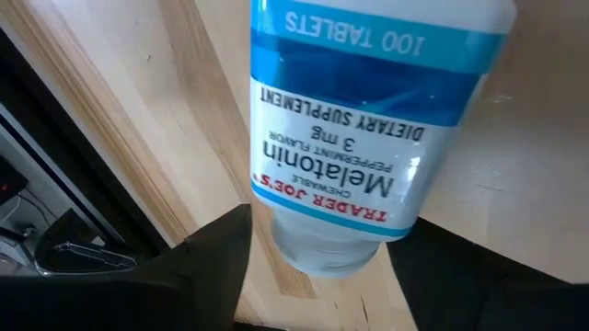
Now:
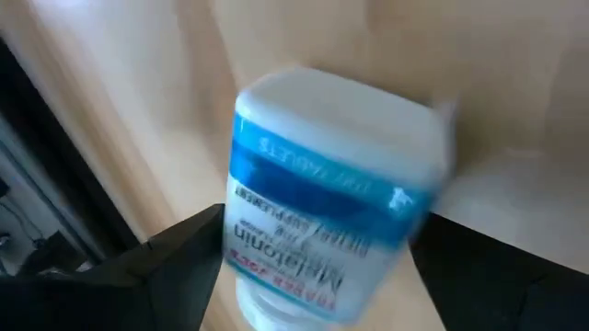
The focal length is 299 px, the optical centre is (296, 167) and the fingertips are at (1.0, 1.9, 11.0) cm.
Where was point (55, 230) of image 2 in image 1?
[68, 208]
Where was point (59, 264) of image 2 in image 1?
[73, 239]
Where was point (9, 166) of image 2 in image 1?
[24, 154]
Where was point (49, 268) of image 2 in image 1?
[64, 242]
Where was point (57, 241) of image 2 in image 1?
[69, 217]
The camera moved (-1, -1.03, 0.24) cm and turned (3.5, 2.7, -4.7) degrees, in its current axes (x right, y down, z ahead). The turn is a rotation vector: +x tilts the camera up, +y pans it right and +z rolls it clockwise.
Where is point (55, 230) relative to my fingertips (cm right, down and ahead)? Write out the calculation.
Same point in image 1: (68, 208)
Lens distortion: small
Without the rotation = (68, 208) rotated by (-3.5, -2.7, 4.7) degrees = (39, 208)
Shift in y = 208 − 230 = -22 px
Pixels from centre = 208 − 167 = 41 px
Depth = (focal length × move down − pixels from centre × move ahead) / shift = (299 × (-1.03) − 41 × 0.24) / (-22) = (-307.97 − 9.84) / (-22) = -317.81 / (-22) = 14.4 cm
Right of the camera ≈ -11.8 cm
Down from the camera ≈ 3.1 cm
Offset = (right, down, depth) − fingertips = (-11.8, 3.1, 14.4) − (1.0, 1.9, 11.0) = (-12.8, 1.2, 3.4) cm
Between the fingers? no
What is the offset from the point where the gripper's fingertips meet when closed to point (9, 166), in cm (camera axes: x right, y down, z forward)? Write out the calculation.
Same point in image 1: (24, 154)
Lens distortion: small, but the shift is too small to rely on once the turn is undone
Estimated depth ≈ 13.1 cm
Right of the camera = (x − centre x) × depth / focal length = (9 − 296) × 13.1 / 299 = -12.6 cm
Down from the camera = (y − centre y) × depth / focal length = (166 − 167) × 13.1 / 299 = 0.0 cm
Offset = (right, down, depth) − fingertips = (-12.6, 0.0, 13.1) − (1.0, 1.9, 11.0) = (-13.6, -1.9, 2.1) cm
Between the fingers? no
